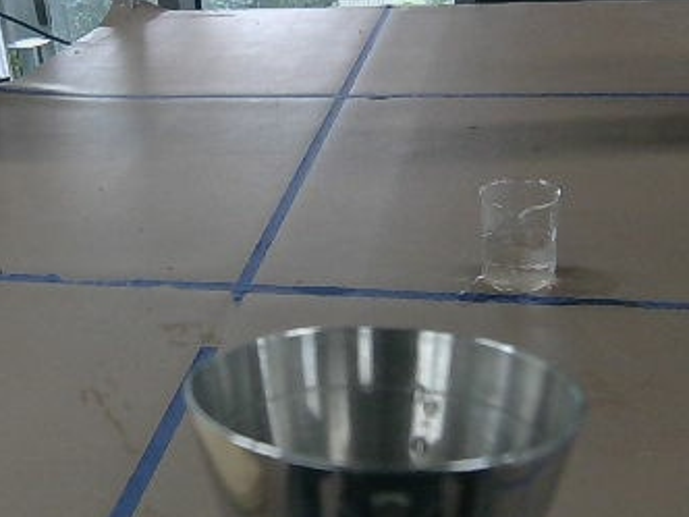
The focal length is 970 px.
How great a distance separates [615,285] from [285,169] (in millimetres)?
313

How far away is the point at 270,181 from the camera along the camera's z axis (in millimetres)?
800

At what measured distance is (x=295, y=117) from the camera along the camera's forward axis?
94.1 centimetres

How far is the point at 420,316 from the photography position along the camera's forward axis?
0.598 metres

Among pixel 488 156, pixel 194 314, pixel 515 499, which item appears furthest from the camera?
pixel 488 156

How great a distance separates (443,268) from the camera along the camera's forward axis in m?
0.652

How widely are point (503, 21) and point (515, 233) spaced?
68.4cm

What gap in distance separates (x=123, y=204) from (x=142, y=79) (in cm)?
35.2

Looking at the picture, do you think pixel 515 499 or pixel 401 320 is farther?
pixel 401 320

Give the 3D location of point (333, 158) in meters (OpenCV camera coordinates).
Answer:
(-0.010, -0.087, 0.836)

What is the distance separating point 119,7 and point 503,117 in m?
0.664

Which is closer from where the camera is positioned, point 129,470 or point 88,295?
point 129,470

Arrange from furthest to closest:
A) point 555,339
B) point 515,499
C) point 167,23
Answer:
point 167,23
point 555,339
point 515,499

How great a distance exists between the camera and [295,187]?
78.4 cm

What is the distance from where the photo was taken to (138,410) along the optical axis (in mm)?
523

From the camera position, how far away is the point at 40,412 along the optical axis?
525mm

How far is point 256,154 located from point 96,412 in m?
0.380

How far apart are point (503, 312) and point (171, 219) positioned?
279 millimetres

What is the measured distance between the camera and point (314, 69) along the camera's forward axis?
1085 mm

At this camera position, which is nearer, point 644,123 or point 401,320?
point 401,320

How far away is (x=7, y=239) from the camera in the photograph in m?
0.722

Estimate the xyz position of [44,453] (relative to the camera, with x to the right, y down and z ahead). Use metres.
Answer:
(-0.153, 0.100, 0.492)

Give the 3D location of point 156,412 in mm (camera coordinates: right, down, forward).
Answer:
(-101, 83, 521)
